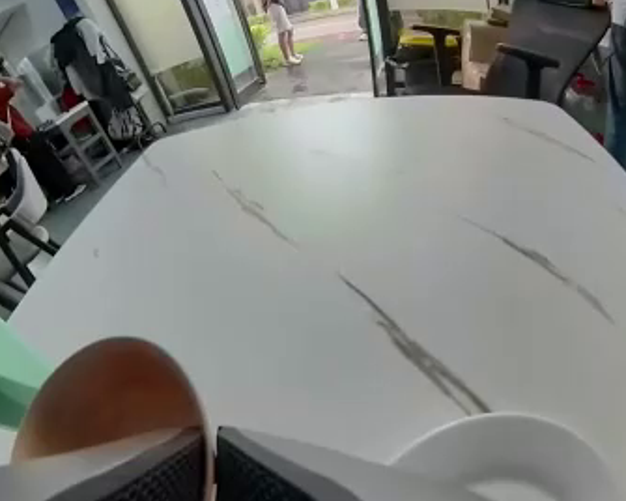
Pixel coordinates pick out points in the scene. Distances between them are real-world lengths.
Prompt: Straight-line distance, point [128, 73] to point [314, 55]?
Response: approximately 2.50 metres

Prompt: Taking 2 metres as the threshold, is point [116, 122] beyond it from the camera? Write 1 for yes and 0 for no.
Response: 1

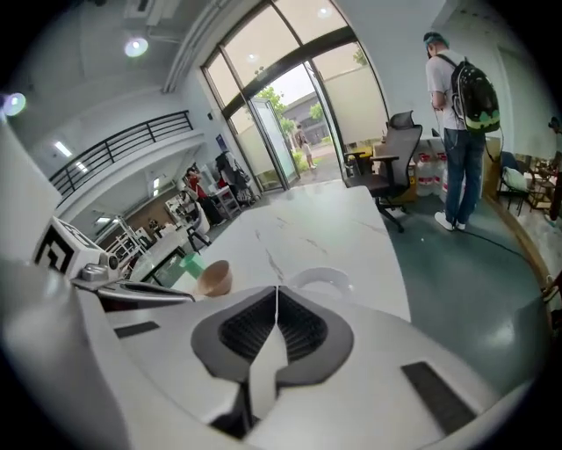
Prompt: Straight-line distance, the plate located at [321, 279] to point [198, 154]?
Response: approximately 5.38 metres

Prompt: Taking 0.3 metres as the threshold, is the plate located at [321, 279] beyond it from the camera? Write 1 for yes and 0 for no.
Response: 0

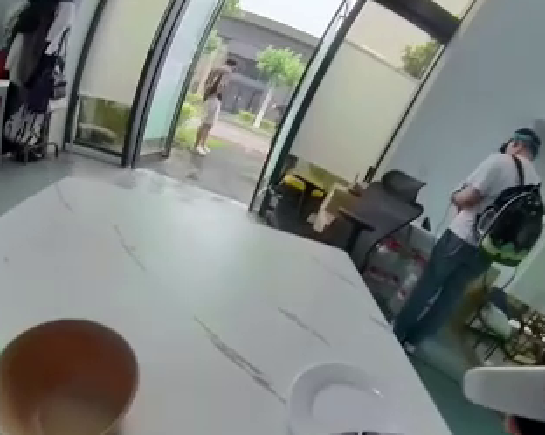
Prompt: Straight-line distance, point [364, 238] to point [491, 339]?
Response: approximately 2.82 metres

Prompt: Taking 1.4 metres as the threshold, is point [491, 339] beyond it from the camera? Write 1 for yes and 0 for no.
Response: 1

